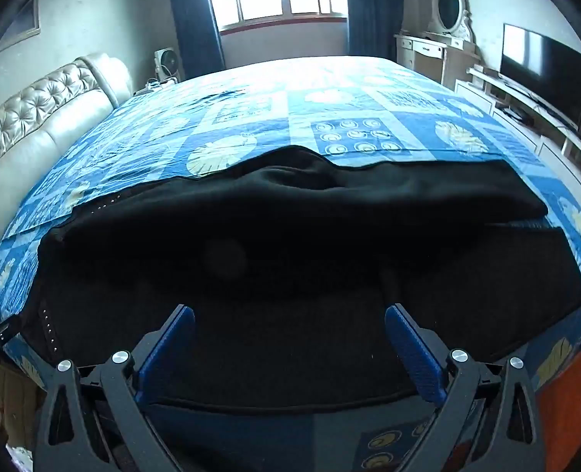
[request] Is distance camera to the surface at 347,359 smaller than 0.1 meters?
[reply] No
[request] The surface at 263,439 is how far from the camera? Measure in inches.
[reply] The depth is 4.5 inches.
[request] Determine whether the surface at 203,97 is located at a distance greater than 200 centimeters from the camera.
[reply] No
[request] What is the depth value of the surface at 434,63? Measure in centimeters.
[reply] Around 150.3 centimeters.
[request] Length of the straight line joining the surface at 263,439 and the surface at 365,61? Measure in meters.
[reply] It's about 1.518 meters.
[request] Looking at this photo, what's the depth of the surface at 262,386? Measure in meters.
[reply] Somewhere near 0.135 meters.
